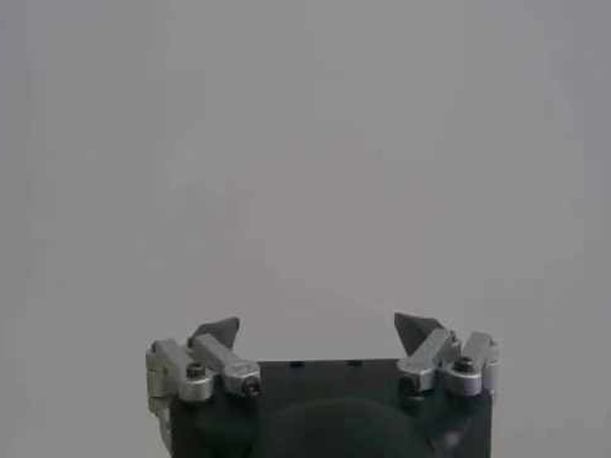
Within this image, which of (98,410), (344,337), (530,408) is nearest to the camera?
(530,408)

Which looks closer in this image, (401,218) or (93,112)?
(401,218)

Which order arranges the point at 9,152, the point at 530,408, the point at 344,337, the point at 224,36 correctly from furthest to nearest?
1. the point at 9,152
2. the point at 224,36
3. the point at 344,337
4. the point at 530,408

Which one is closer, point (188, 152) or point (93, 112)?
point (188, 152)

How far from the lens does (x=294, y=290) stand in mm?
439

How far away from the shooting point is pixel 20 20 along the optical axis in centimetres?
75.5

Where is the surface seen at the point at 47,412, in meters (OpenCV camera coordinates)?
(-0.321, 0.228, 0.503)

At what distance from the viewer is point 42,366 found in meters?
0.53

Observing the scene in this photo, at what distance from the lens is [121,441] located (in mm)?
459

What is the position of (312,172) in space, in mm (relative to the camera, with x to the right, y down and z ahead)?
(8, -63, 462)

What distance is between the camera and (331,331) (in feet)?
1.36

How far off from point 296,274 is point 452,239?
0.536 feet

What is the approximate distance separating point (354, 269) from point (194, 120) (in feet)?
0.96

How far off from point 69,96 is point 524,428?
2.439ft

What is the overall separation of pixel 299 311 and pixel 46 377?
0.35m

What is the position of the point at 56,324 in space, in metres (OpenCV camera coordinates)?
(-0.328, 0.125, 0.535)

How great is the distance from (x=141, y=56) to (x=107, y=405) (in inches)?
19.01

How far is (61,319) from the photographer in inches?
21.02

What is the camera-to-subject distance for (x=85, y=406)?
0.49 metres

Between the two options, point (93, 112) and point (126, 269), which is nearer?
point (126, 269)

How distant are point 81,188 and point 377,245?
43.2 cm

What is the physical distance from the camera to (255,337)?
1.442 feet

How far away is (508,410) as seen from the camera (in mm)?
349
